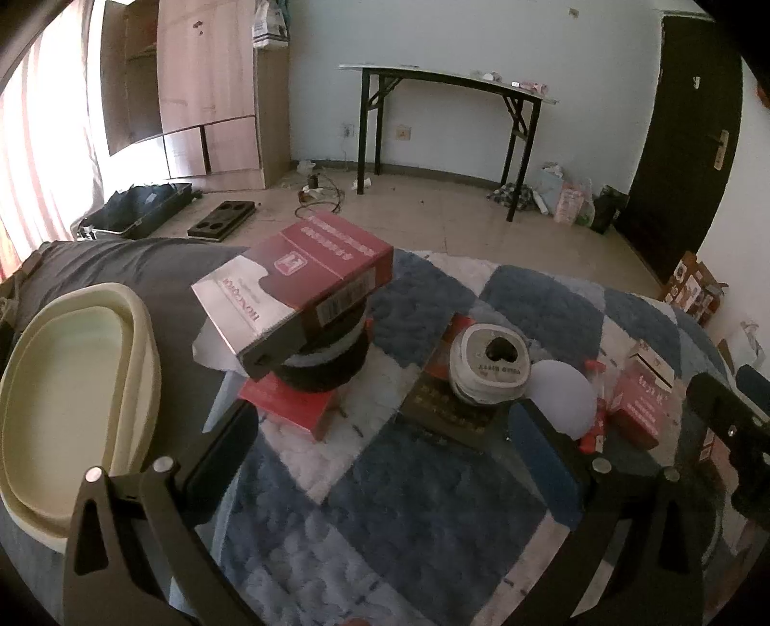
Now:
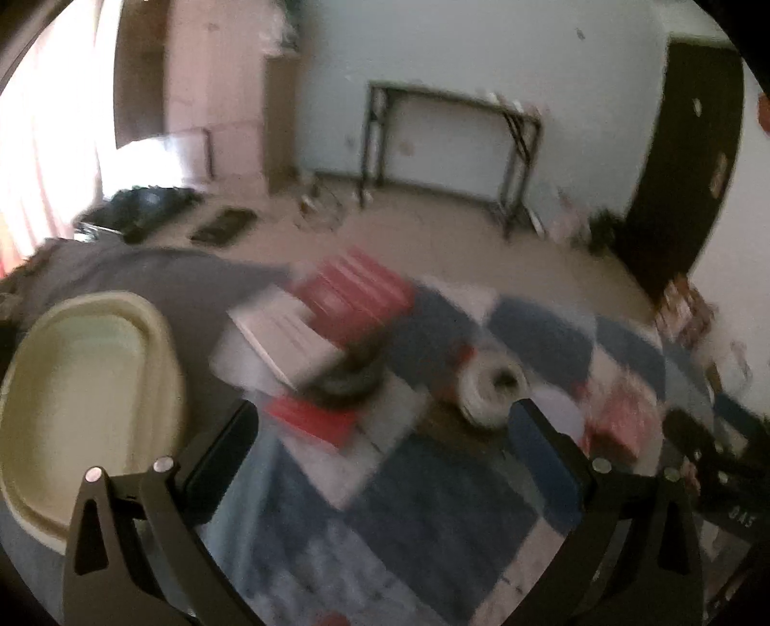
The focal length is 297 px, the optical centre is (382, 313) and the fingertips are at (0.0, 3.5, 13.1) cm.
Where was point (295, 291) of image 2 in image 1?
[255, 256]
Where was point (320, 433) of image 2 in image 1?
[297, 417]
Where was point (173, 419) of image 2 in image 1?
[149, 407]
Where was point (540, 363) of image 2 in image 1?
[545, 336]
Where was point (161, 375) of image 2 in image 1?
[139, 363]
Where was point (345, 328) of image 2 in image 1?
[304, 288]
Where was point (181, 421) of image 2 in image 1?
[157, 409]
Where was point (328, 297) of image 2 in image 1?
[288, 258]
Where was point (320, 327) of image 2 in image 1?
[277, 290]
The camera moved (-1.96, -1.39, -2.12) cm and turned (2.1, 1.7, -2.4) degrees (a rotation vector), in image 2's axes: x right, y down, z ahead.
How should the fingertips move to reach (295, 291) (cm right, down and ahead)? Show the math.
In image 1: (255, 256)
Lens distortion: too large to triangulate
Depth: about 16.4 cm
Right of the camera = (x - centre x) * depth / focal length = (295 - 382) * 16.4 / 297 = -4.8 cm
Down from the camera = (y - centre y) * depth / focal length = (291 - 313) * 16.4 / 297 = -1.2 cm
From the fingertips = (right, down, depth) - fingertips = (-4.8, -1.2, 16.4) - (0.0, 3.5, 13.1) = (-4.8, -4.7, 3.3) cm
If I closed now, would that point be between the fingertips? no
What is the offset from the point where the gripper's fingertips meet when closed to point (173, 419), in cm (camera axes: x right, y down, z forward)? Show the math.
In image 1: (149, 407)
Lens distortion: too large to triangulate
Depth: about 16.9 cm
Right of the camera: about -15.5 cm
Down from the camera: about 7.8 cm
From the fingertips = (right, down, depth) - fingertips = (-15.5, 7.8, 16.9) - (0.0, 3.5, 13.1) = (-15.5, 4.3, 3.8) cm
If I closed now, would that point be between the fingertips? no
